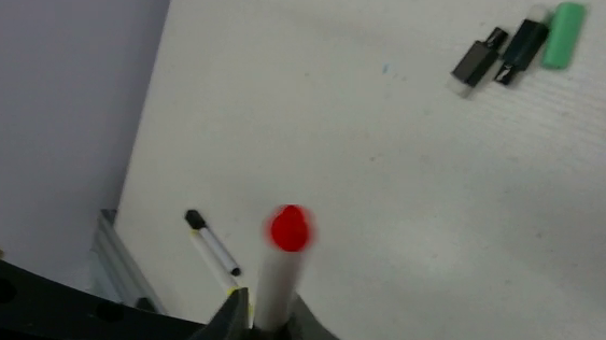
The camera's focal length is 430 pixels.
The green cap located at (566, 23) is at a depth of 8.2 in.
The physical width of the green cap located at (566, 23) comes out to 0.5 in.
